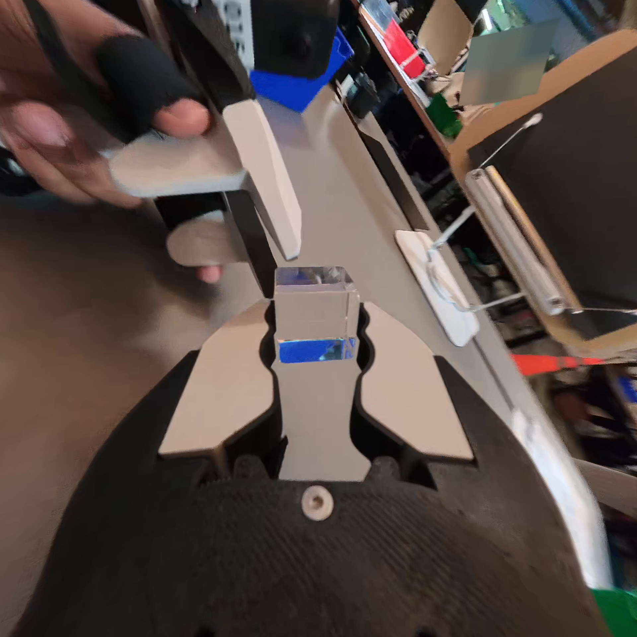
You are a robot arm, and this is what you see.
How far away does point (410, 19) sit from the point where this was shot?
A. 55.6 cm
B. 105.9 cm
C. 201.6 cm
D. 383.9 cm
C. 201.6 cm
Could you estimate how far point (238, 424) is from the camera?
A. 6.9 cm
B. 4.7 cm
A. 6.9 cm
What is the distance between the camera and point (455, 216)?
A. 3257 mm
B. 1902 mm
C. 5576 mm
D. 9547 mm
B. 1902 mm
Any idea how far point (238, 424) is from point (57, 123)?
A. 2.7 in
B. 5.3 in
B. 5.3 in
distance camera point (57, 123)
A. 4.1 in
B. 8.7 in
A. 4.1 in
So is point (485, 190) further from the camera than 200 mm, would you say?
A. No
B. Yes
B. Yes
